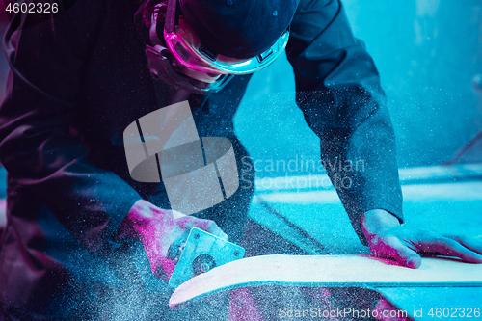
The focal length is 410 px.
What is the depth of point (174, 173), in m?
0.732
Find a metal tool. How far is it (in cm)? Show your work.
Position in the image: (202, 255)
Edges: (169, 280), (238, 245)
Size in pixels = √((238 - 169)² + (280 - 245)²) = 77 px
Real size ≈ 11.0 cm
Distance from the camera = focal length · real size / size in pixels = 410 · 11.0 / 77 = 58.6 cm
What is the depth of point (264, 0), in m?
0.490
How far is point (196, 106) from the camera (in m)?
0.693
